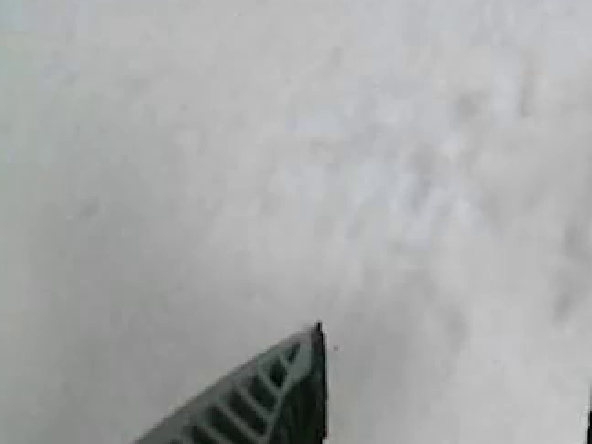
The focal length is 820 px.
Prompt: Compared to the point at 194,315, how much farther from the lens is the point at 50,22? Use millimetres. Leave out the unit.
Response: 56

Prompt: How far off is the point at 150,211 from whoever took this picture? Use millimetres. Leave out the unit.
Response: 232

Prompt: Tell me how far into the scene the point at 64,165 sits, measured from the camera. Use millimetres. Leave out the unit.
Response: 246

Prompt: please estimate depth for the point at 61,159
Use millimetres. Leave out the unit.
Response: 248

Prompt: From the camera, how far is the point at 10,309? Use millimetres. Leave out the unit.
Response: 231

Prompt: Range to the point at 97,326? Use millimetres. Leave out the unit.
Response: 222

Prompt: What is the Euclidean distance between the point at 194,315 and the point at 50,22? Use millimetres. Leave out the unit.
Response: 117

